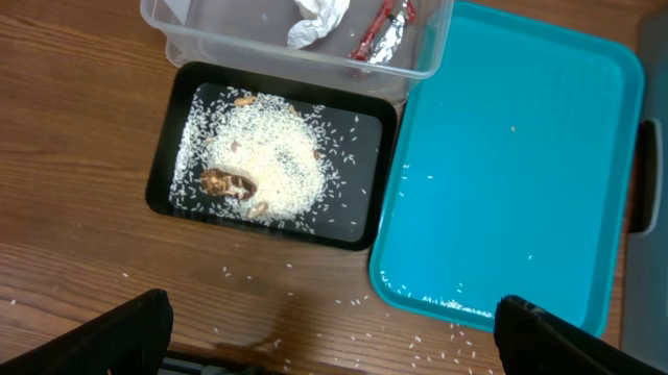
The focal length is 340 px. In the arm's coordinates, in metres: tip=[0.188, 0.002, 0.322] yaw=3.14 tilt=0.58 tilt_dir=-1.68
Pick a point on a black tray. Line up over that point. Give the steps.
Black tray: at (205, 79)
Spot straight below the gripper: (315, 246)
Gap right in the image ≈ -0.143 m
Gap up in the image ≈ 0.210 m
Image right, in the arm's axes = (cos(yaw), sin(yaw)) = (cos(3.14), sin(3.14)) = (-1.000, 0.002)
Image up, in the arm's axes = (-sin(yaw), cos(yaw)) = (-0.002, -1.000)
Move = gap right × image right + gap up × image up = -0.143 × (-1.000, 0.002) + 0.210 × (-0.002, -1.000) = (0.143, -0.210) m
New position = tip + move = (0.188, 0.002) + (0.143, -0.210) = (0.331, -0.208) m
Distance to move = √(0.143² + (-0.210)²) = 0.254 m
Already lined up (within 0.02 m)? 0.254 ≥ 0.02, so no
